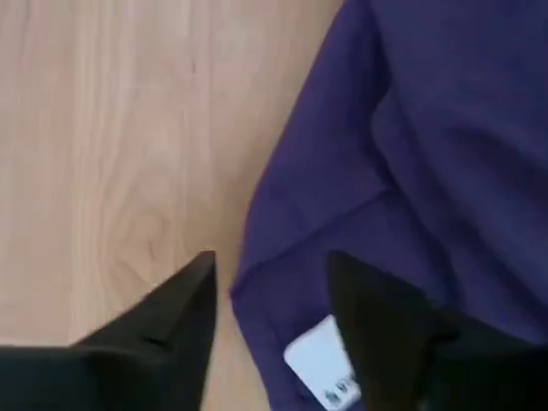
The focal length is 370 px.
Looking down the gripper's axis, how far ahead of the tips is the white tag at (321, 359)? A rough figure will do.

Approx. 0.03 m.

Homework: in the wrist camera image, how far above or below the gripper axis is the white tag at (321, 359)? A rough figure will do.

0.06 m down.

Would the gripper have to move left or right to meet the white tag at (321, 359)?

Right.

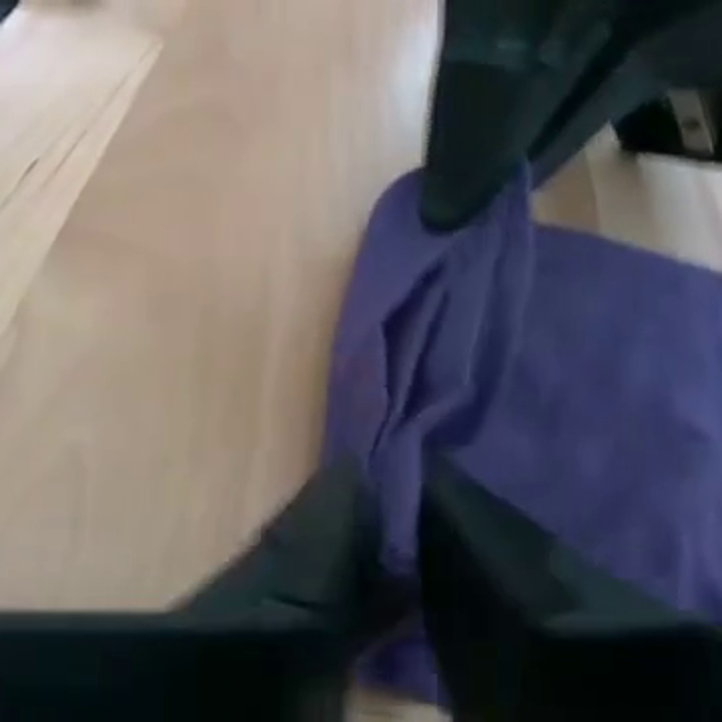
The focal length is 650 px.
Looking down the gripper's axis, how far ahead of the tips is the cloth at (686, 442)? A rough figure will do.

Approx. 0.03 m.

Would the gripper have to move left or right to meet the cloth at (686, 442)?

Right.

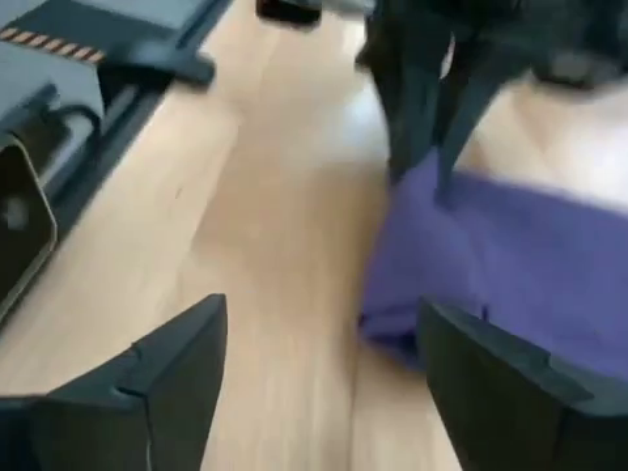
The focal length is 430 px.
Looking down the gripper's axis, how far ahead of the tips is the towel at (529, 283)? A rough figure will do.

Approx. 0.07 m.

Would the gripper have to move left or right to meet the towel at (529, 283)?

Right.

